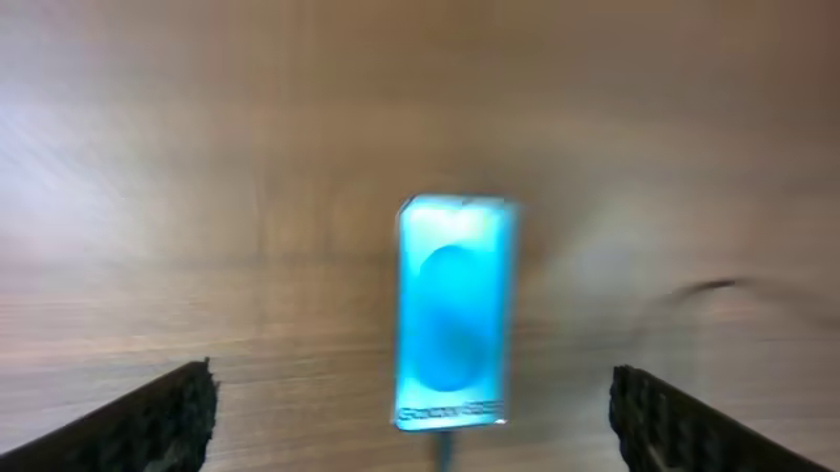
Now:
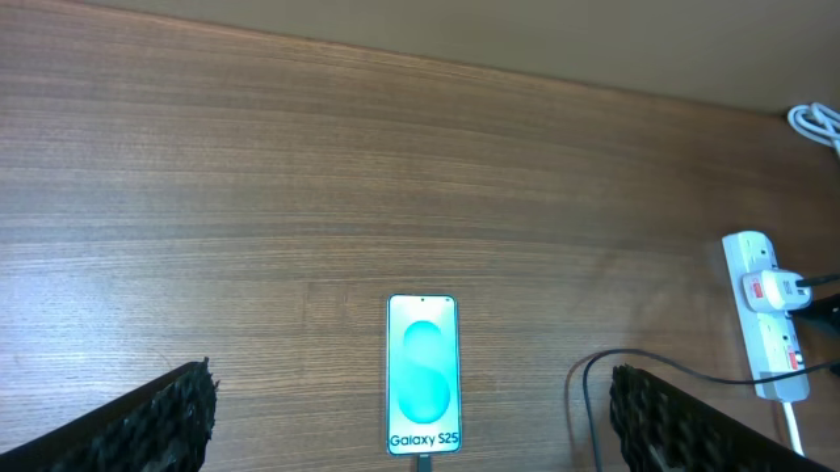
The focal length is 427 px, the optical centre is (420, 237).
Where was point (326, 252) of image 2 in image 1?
[293, 127]
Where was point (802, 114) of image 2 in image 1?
out of view
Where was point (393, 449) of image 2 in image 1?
[402, 424]
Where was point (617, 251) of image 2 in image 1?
[751, 133]
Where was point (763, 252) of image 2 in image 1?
out of view
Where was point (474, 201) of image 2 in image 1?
[548, 40]
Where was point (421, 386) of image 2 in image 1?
[447, 340]
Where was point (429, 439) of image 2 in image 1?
[454, 411]
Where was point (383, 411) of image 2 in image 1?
[391, 374]
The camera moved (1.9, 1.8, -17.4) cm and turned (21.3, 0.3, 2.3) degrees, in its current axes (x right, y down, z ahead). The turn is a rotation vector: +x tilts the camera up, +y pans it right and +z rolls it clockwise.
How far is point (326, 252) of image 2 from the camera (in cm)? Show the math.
Match in image 1: (293, 127)
Lens distortion: small
Without the rotation = (293, 127) rotated by (-21.3, -0.3, -2.3) degrees = (292, 293)
Shift in y = 293 - 252 = 41 px
Pixels from centre = 293 - 237 = 56 px
Depth = (focal length · move down - pixels from centre · move ahead) / shift = (427 · 1.8 - 56 · (-17.4)) / 41 = (768.6 - (-974.4)) / 41 = 1743 / 41 = 42.5 cm
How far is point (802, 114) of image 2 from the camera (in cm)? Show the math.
Match in image 1: out of view, so can't triangulate
Depth ≈ 66.7 cm
